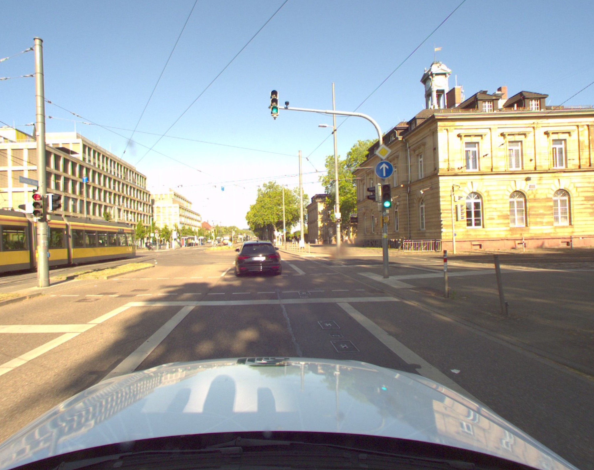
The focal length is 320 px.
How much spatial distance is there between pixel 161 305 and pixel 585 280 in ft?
35.8

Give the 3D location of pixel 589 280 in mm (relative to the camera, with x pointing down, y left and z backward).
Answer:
(1168, -7535, -9462)

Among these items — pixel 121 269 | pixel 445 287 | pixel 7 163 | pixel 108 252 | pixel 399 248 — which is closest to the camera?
pixel 445 287

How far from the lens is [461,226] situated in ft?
86.5

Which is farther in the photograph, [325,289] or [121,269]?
[121,269]

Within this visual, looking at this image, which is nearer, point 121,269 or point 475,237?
point 121,269

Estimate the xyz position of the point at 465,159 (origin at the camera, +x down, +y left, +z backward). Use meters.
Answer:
(-5.69, -12.62, -26.55)

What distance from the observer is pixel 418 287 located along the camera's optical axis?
9.51 m

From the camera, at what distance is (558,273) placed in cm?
1100

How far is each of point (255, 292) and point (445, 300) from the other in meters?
4.59

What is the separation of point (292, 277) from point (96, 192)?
75.5 metres

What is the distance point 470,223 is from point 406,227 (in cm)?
522

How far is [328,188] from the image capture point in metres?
72.4

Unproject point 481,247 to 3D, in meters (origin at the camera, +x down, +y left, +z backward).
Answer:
(0.97, -13.81, -26.57)

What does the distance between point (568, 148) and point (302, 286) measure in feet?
92.3

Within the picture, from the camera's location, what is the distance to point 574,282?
9260mm

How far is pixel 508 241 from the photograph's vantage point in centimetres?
2673

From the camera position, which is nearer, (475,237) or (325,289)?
(325,289)

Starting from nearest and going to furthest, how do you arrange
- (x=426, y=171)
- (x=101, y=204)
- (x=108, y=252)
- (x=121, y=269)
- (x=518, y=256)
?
(x=121, y=269), (x=518, y=256), (x=108, y=252), (x=426, y=171), (x=101, y=204)

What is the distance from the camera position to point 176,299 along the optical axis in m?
8.09

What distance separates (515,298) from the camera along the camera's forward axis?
7592 millimetres

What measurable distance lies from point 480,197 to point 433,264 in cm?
1439

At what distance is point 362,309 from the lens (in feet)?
22.8
